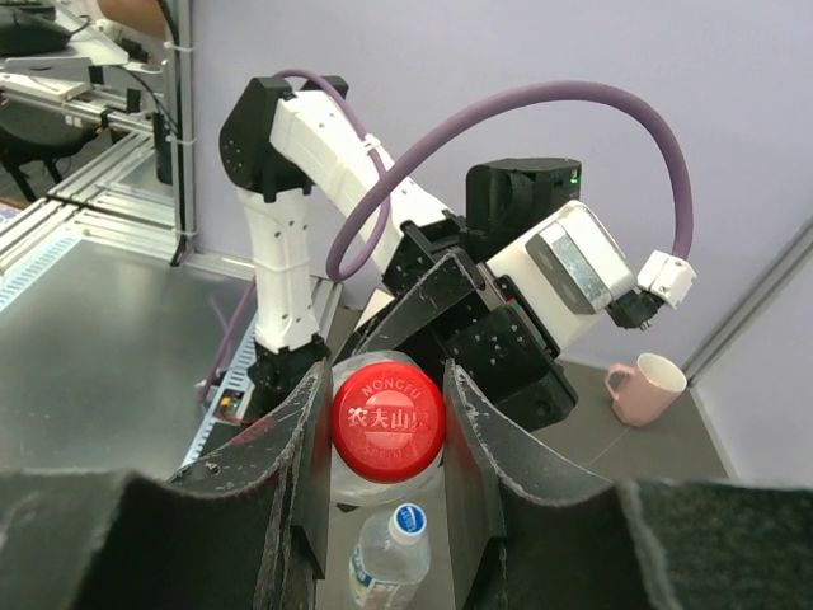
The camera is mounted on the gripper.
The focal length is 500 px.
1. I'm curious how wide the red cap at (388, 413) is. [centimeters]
2.3
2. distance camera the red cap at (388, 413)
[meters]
0.126
